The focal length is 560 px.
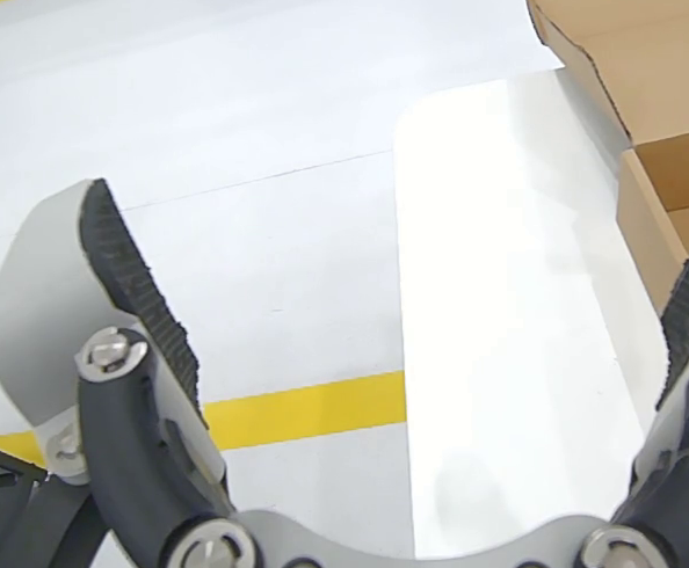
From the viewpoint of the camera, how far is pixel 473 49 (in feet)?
5.165

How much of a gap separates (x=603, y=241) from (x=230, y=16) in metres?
2.105

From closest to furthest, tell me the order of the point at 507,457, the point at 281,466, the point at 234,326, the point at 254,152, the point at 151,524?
the point at 151,524 < the point at 507,457 < the point at 281,466 < the point at 234,326 < the point at 254,152

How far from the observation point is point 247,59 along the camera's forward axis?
1883 mm

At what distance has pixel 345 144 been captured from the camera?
1517 mm

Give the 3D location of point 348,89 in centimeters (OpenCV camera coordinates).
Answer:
(0.9, -58.7, 164.2)

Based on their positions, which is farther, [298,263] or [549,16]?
[298,263]

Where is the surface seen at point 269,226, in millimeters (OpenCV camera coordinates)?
(-188, -146, 1434)

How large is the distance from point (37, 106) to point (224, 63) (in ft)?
2.402

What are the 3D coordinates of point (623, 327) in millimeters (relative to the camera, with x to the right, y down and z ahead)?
(163, 27, 315)

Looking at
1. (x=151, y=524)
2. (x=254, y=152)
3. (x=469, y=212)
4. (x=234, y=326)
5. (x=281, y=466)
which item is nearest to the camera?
(x=151, y=524)

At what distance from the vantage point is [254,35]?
1.967 meters

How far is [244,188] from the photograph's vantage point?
1.539 meters

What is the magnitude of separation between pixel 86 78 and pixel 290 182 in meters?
1.141

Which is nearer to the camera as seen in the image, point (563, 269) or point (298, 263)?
point (563, 269)

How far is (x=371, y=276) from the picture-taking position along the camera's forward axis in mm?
1268

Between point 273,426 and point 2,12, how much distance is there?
8.910 ft

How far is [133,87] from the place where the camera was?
6.493ft

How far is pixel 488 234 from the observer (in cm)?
37.9

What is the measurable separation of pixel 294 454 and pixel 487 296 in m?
0.855

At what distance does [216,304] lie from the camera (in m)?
1.350

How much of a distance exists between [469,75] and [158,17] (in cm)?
143.2

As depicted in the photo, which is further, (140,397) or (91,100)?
(91,100)
